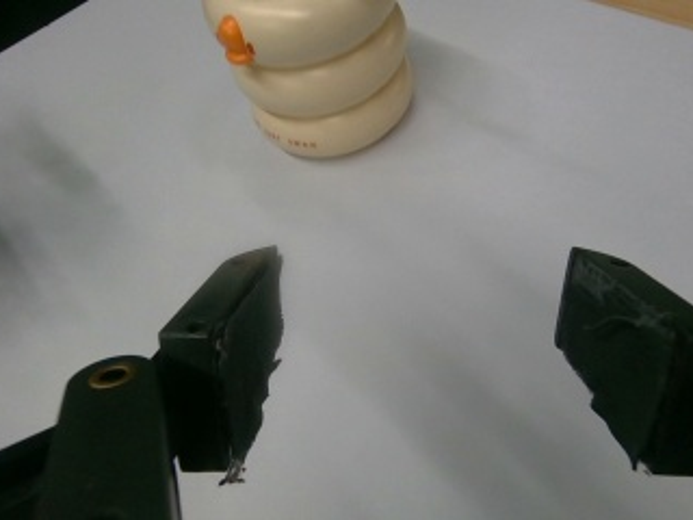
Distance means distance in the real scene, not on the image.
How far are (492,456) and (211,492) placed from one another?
12.1cm

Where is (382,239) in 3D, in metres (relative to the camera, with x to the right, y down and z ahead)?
(0.020, -0.011, 0.253)

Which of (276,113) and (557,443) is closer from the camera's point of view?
(557,443)

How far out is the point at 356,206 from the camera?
269 mm

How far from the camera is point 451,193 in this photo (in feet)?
0.848

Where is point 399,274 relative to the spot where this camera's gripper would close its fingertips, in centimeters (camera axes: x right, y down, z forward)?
(1.2, 0.1, 12.8)

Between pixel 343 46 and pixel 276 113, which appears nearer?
pixel 343 46

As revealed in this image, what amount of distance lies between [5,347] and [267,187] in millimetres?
171

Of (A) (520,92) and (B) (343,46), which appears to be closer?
(B) (343,46)

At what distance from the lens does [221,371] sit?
72mm

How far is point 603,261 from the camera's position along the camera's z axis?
0.088 metres

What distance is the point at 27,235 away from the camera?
31.8 centimetres

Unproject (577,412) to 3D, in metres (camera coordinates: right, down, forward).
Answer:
(0.095, 0.063, 0.187)

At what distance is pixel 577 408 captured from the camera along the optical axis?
0.188 metres

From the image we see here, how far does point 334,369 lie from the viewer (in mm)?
221

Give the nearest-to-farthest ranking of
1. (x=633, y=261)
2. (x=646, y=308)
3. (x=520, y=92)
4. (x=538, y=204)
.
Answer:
(x=646, y=308) → (x=633, y=261) → (x=538, y=204) → (x=520, y=92)

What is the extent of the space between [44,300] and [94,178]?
0.305 feet

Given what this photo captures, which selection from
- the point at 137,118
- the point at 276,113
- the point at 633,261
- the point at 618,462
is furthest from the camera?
the point at 137,118

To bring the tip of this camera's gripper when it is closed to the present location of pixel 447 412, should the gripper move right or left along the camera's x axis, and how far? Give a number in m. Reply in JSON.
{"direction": "right", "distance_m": 0.028}

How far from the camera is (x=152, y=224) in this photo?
298 mm

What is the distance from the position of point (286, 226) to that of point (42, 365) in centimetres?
15.0

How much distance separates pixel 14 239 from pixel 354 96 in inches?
9.56

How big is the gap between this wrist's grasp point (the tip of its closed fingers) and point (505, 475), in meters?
0.116

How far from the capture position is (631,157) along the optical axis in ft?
0.803

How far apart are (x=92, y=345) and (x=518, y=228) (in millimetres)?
235

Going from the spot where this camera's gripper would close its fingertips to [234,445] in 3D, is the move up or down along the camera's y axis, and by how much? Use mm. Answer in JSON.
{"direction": "down", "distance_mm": 23}

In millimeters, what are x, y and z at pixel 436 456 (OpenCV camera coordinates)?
(37, 81, 192)
